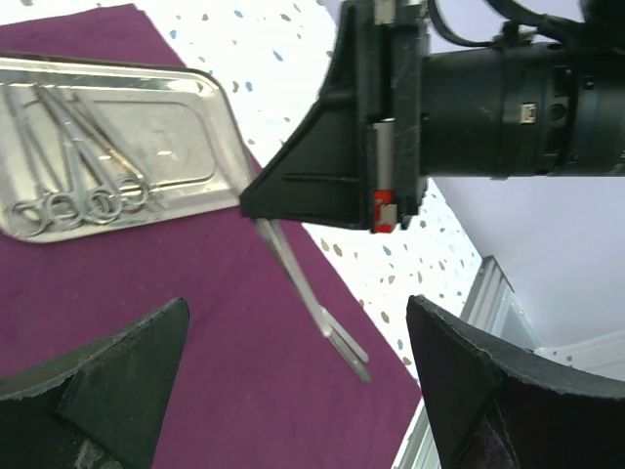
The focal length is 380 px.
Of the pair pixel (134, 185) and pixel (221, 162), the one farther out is pixel (221, 162).
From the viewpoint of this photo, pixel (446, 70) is 15.9 cm away.
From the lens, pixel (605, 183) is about 62.1 cm away.
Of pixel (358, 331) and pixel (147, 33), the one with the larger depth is pixel (358, 331).
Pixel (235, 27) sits 50.9 cm from the camera.
